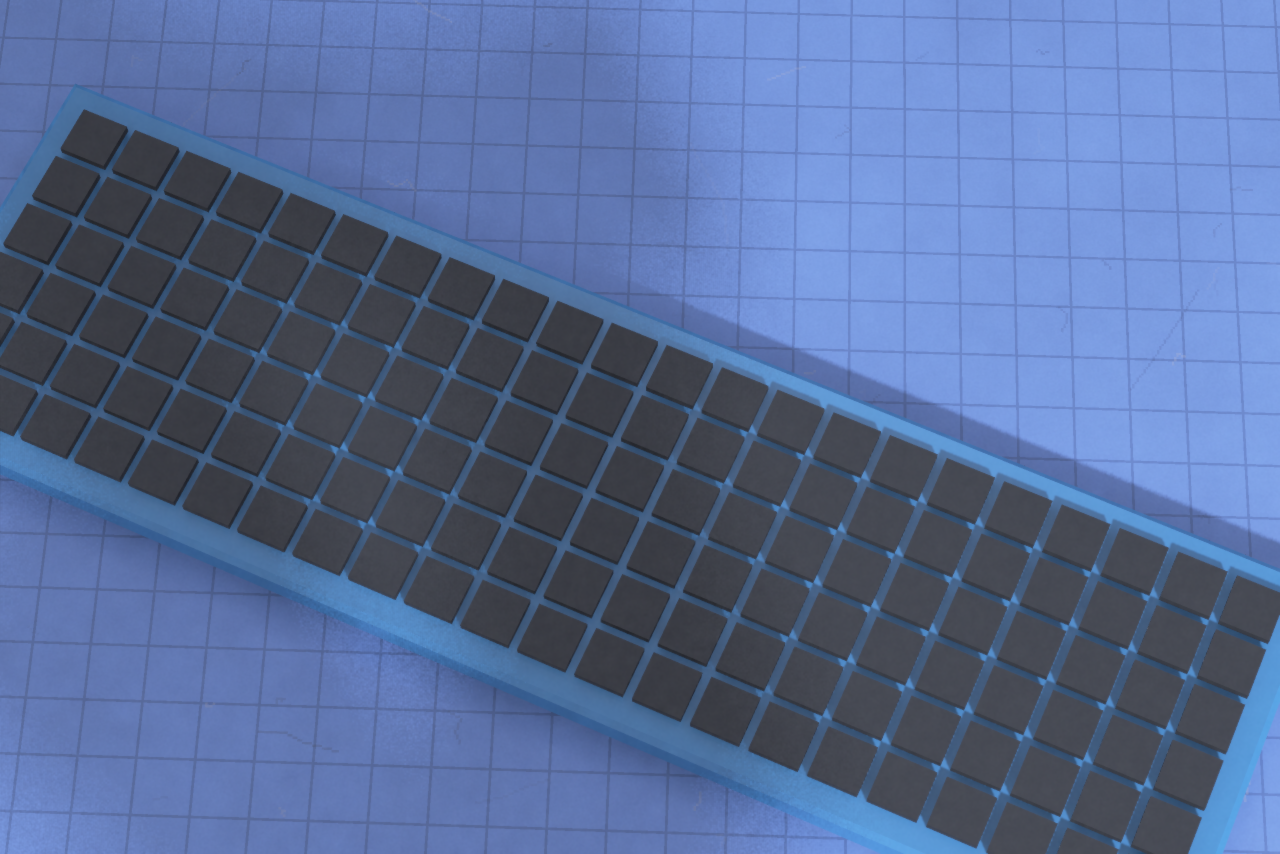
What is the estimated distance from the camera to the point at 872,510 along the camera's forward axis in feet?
2.903

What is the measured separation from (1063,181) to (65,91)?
13.16 inches

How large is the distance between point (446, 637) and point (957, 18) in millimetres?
281

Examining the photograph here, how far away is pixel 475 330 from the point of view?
91.3 centimetres

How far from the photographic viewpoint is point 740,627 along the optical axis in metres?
0.870

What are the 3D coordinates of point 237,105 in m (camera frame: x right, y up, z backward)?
(-0.135, 0.108, -0.963)

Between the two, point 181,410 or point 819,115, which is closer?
point 181,410

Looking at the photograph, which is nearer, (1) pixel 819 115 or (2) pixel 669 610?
(2) pixel 669 610

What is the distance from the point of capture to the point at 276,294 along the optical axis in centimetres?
91.5

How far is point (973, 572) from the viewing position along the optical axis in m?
0.876

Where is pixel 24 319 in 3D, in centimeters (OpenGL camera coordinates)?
(-19.6, 3.4, -91.6)

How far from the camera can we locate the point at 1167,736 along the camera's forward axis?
2.816 ft

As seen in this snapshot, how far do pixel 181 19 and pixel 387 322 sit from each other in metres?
0.145

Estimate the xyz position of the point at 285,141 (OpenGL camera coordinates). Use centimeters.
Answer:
(-11.8, 9.5, -95.7)

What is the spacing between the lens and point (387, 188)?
95.0cm

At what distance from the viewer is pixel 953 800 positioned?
84.8cm

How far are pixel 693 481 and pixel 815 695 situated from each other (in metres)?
0.078

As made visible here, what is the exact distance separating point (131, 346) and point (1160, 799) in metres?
0.348

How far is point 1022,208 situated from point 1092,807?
20.9cm

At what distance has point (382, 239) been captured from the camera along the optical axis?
92.3cm
